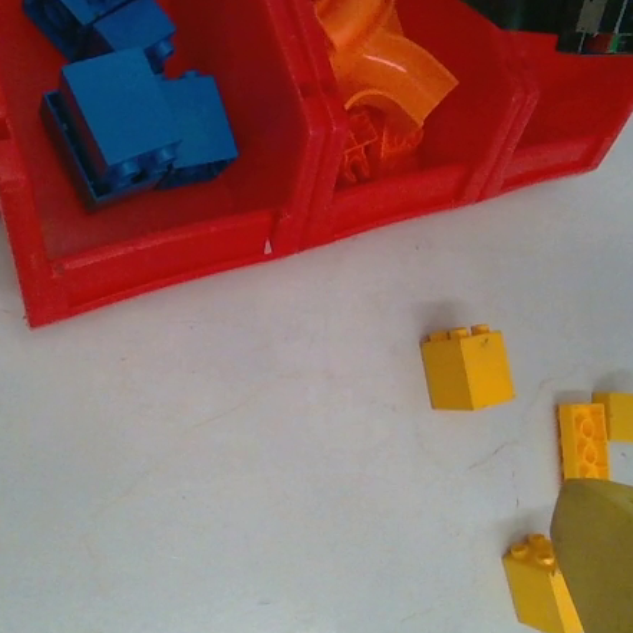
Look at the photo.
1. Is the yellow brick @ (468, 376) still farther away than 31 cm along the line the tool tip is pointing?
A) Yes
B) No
B)
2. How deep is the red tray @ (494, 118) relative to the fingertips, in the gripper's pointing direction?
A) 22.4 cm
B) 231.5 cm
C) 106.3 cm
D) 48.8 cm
A)
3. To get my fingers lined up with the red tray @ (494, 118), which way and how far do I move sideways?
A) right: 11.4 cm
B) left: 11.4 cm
A)
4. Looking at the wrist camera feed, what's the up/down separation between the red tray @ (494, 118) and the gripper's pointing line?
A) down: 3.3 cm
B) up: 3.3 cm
B)
